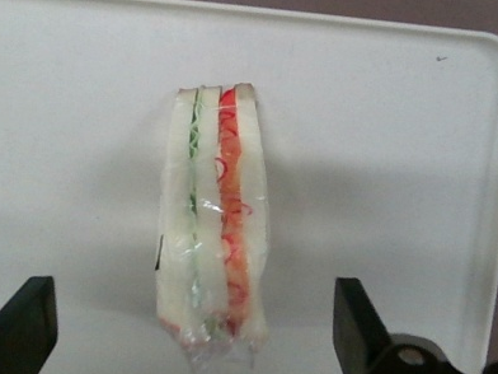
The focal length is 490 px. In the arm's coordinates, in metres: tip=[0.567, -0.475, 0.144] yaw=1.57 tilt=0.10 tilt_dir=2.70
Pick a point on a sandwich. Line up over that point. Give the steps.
Sandwich: at (211, 227)
Where the gripper would land: (203, 228)
Offset right in the picture ≈ 0.004 m
Offset up in the picture ≈ 0.000 m
Picture right, in the arm's axes = (cos(yaw), sin(yaw)) = (cos(1.57), sin(1.57)) = (0.001, 1.000)
Picture up, in the arm's axes = (-sin(yaw), cos(yaw)) = (-1.000, 0.001)
Move = offset right · picture right + offset up · picture up = 0.004 · (0.001, 1.000) + 0.000 · (-1.000, 0.001) = (0.000, 0.004) m
Goal = tip + move = (0.567, -0.475) + (0.000, 0.004) = (0.567, -0.471) m
Length of the move = √(0.000² + 0.004²) = 0.004 m
Already lined up (within 0.02 m)? 0.004 < 0.02, so yes
